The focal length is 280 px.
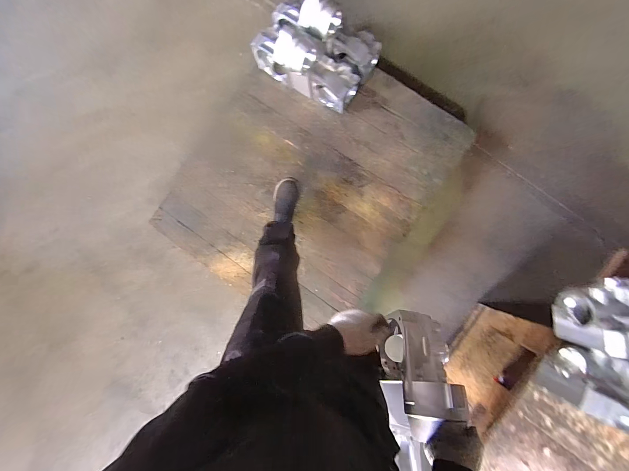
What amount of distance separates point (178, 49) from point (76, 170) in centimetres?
84.0

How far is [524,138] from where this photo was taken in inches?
60.49

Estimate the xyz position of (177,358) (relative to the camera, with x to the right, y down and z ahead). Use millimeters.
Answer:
(-705, 631, 1422)

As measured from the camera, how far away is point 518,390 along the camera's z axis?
83.1 cm

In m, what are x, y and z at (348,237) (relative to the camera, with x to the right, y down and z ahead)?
(0.154, 0.011, 1.260)

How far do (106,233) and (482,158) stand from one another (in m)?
1.969

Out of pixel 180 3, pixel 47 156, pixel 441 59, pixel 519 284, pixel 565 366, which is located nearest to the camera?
pixel 565 366

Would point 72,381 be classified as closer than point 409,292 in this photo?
No

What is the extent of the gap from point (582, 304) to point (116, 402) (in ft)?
6.792

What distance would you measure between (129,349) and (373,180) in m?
1.479

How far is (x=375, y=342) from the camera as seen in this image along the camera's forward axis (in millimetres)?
503

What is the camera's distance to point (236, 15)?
5.008 ft

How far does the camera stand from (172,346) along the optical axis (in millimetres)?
1422

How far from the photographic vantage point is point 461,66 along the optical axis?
161.5 centimetres

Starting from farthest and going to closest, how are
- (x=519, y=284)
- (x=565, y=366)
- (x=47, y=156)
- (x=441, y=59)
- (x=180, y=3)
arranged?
(x=441, y=59), (x=180, y=3), (x=47, y=156), (x=519, y=284), (x=565, y=366)

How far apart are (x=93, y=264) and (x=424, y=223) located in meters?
1.736

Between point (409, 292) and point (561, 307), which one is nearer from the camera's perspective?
point (561, 307)

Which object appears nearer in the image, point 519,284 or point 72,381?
point 519,284

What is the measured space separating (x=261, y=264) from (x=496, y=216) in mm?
1259

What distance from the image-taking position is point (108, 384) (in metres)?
1.491

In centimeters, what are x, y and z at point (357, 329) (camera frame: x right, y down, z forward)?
(7.9, 17.2, 50.5)

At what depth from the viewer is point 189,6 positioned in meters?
1.492

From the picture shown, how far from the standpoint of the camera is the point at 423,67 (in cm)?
175.8
